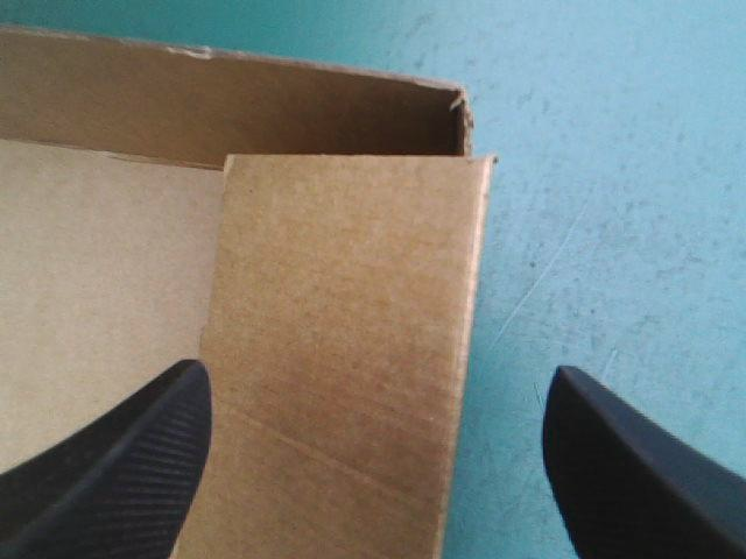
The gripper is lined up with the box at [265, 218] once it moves 3 cm left and 2 cm up.
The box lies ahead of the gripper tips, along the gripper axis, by 7 cm.
